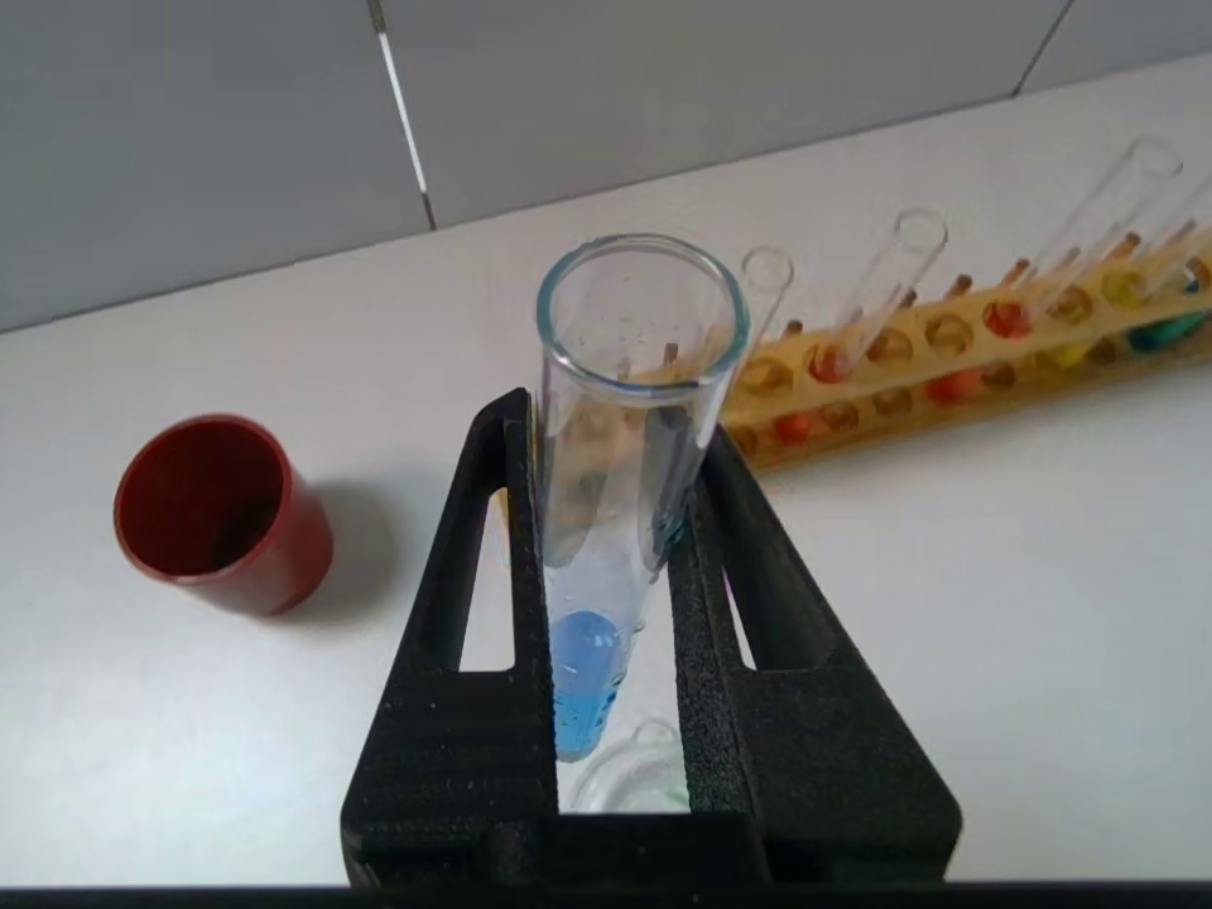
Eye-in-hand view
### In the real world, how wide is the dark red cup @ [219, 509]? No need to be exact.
11cm

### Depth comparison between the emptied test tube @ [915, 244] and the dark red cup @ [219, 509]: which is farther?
the dark red cup

